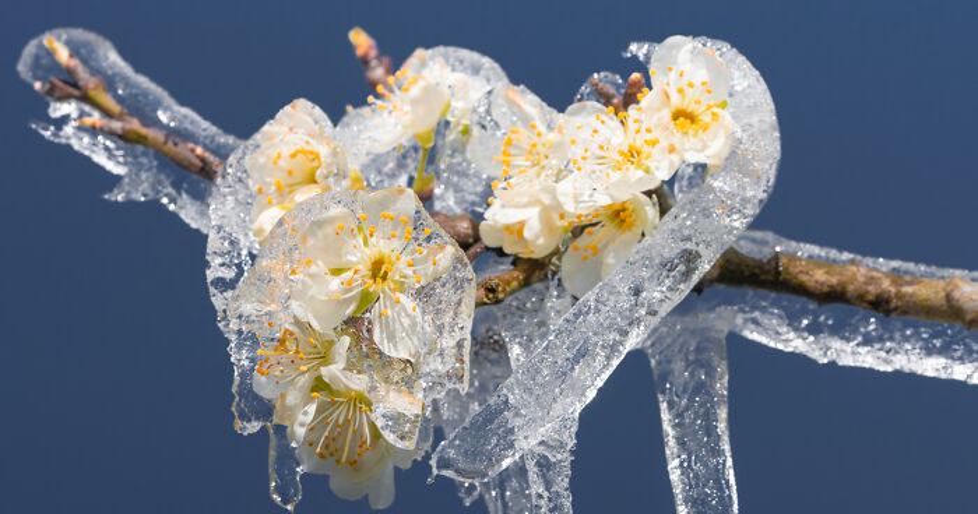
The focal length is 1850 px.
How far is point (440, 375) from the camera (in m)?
0.25
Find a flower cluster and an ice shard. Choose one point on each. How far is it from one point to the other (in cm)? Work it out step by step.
Flower cluster: at (347, 292), depth: about 24.4 cm
Ice shard: at (626, 295), depth: about 25.8 cm
Offset across the image: about 3.8 cm
Depth offset = 25.8 - 24.4 = 1.4 cm
Distance = sqrt(offset across the image^2 + depth offset^2) = sqrt(3.8^2 + 1.4^2) = 4.0 cm
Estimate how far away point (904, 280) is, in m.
0.27
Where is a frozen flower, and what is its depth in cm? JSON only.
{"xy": [369, 270], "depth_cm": 24.8}
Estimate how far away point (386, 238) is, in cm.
24.9
